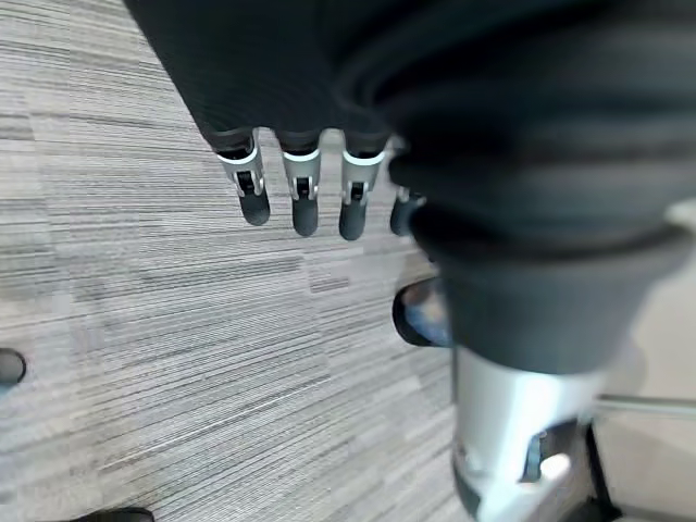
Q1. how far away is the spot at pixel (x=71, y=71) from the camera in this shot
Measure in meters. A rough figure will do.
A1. It's roughly 0.55 m from the lens.

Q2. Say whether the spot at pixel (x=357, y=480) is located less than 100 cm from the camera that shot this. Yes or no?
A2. Yes.

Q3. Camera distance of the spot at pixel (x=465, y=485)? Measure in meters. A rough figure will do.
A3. Somewhere near 0.10 m.

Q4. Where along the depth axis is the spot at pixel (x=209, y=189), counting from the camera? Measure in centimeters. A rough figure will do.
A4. Approximately 65 cm.

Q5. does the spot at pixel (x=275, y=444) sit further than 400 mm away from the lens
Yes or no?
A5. Yes.

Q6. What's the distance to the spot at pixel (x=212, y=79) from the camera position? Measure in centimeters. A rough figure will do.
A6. 7 cm.

